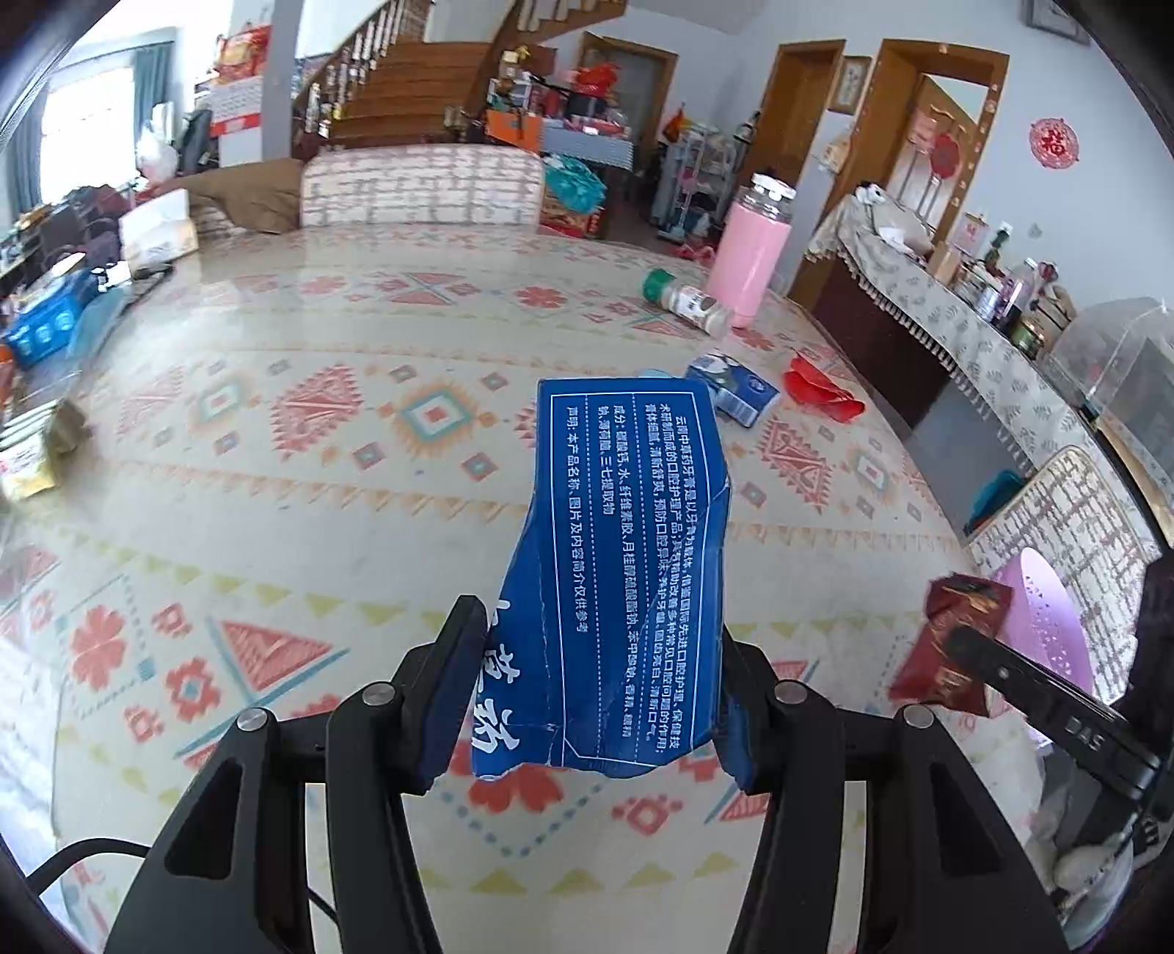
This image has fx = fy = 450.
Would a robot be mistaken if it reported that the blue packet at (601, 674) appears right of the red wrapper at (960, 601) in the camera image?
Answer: yes
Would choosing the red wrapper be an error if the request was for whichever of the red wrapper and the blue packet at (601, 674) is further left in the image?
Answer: yes
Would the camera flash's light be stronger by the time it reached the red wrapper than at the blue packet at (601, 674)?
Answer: no
